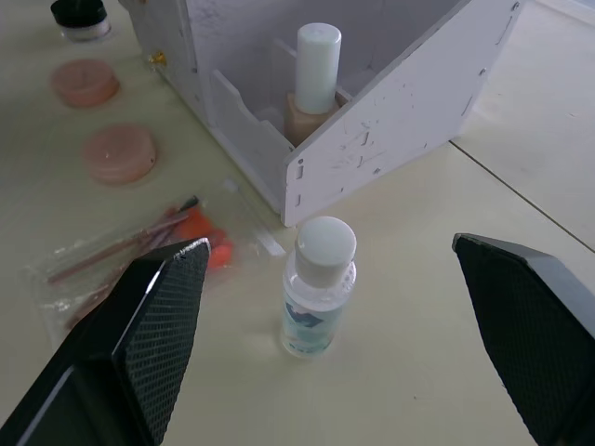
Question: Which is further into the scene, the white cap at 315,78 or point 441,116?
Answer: point 441,116

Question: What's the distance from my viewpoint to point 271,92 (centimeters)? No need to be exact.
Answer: 31

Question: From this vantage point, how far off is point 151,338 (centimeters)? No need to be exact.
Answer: 6

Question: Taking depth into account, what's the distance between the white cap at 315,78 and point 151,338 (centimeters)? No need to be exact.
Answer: 18

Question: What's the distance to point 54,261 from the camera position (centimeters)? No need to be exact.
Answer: 23

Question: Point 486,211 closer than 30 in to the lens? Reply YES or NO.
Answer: YES

